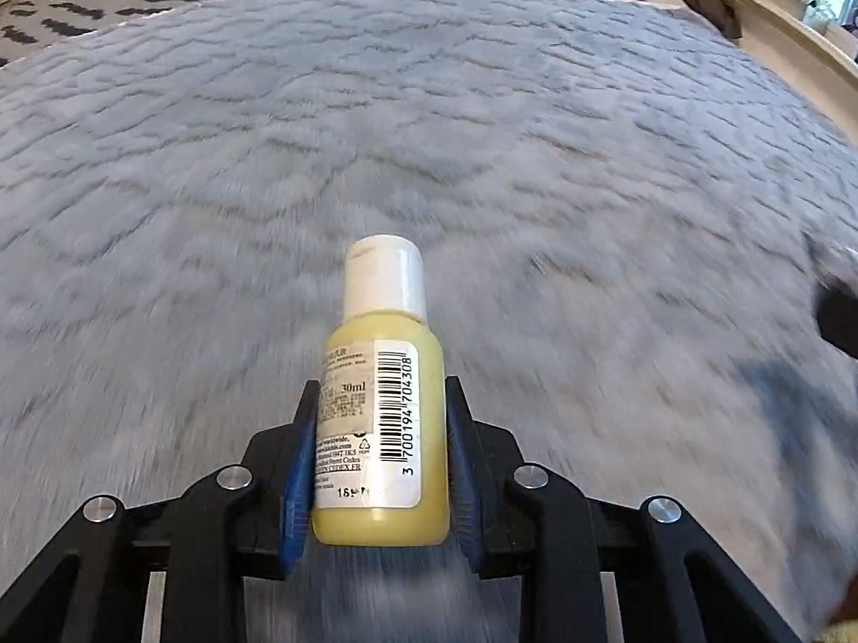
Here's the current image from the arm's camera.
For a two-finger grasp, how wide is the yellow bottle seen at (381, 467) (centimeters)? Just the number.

2.7

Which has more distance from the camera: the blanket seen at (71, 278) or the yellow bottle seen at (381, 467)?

blanket

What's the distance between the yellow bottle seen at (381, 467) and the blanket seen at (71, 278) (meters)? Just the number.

0.174

